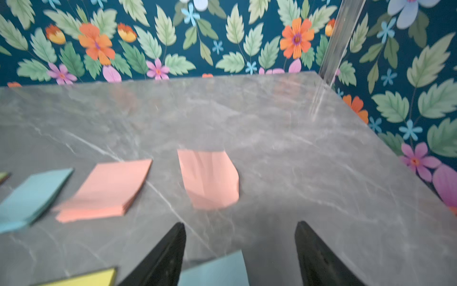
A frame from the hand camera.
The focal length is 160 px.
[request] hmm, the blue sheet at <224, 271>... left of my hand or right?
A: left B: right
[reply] A
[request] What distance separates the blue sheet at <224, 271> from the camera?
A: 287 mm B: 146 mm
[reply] B
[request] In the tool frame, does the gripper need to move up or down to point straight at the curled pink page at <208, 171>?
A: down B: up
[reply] A
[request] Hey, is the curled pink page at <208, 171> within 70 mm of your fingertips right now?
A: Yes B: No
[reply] B
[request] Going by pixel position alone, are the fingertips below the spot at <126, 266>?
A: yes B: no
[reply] B
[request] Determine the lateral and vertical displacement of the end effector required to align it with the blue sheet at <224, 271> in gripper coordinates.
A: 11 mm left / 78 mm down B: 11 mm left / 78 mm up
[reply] A
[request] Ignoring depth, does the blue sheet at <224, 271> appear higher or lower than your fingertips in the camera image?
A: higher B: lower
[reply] B
